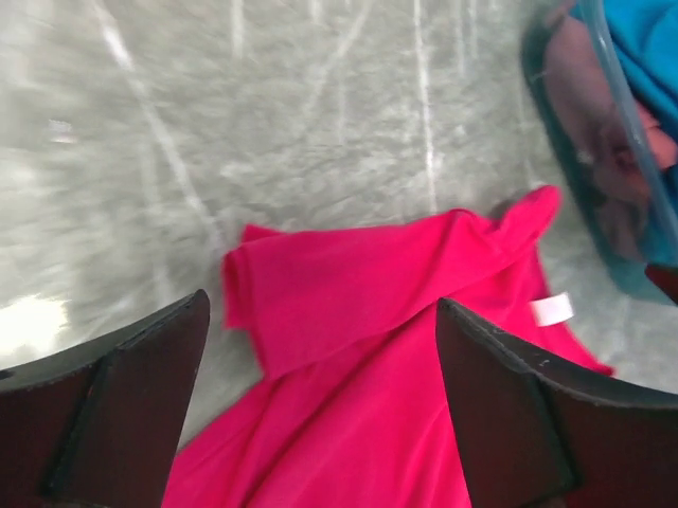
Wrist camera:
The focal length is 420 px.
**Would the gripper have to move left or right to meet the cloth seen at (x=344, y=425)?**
Right, as far as I can tell.

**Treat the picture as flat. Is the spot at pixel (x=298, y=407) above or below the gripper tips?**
The spot at pixel (x=298, y=407) appears below the gripper tips in the picture.

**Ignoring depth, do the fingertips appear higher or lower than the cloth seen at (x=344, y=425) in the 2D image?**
The fingertips are higher in the 2D image.

